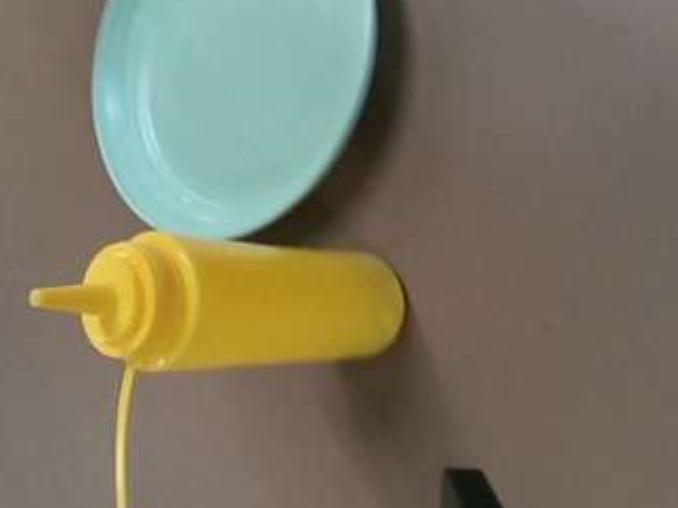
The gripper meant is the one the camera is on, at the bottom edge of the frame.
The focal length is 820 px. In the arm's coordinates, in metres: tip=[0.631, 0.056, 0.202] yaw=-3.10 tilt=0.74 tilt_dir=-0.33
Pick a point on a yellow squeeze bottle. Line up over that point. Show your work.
Yellow squeeze bottle: pixel (166, 303)
Going straight down, the gripper lands at: (565, 391)
Error right in the picture ≈ -0.064 m
Error up in the picture ≈ 0.037 m
Picture right, in the arm's axes = (cos(yaw), sin(yaw)) = (cos(-3.10), sin(-3.10)) = (-0.999, -0.042)
Picture up, in the arm's axes = (-sin(yaw), cos(yaw)) = (0.042, -0.999)
Move = error right × picture right + error up × picture up = -0.064 × (-0.999, -0.042) + 0.037 × (0.042, -0.999) = (0.065, -0.034) m
Target = tip + move = (0.631, 0.056) + (0.065, -0.034) = (0.696, 0.022) m
Distance to move = √(0.065² + (-0.034)²) = 0.073 m
Lined up to begin with (within 0.02 m)? 0.073 ≥ 0.02, so no
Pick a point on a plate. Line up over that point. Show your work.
Plate: pixel (238, 28)
Going straight down, the gripper lands at: (565, 391)
Error right in the picture ≈ -0.166 m
Error up in the picture ≈ 0.184 m
Picture right, in the arm's axes = (cos(yaw), sin(yaw)) = (cos(-3.10), sin(-3.10)) = (-0.999, -0.042)
Picture up, in the arm's axes = (-sin(yaw), cos(yaw)) = (0.042, -0.999)
Move = error right × picture right + error up × picture up = -0.166 × (-0.999, -0.042) + 0.184 × (0.042, -0.999) = (0.174, -0.177) m
Target = tip + move = (0.631, 0.056) + (0.174, -0.177) = (0.805, -0.121) m
Distance to move = √(0.174² + (-0.177)²) = 0.248 m
Lined up to begin with (within 0.02 m)? 0.248 ≥ 0.02, so no
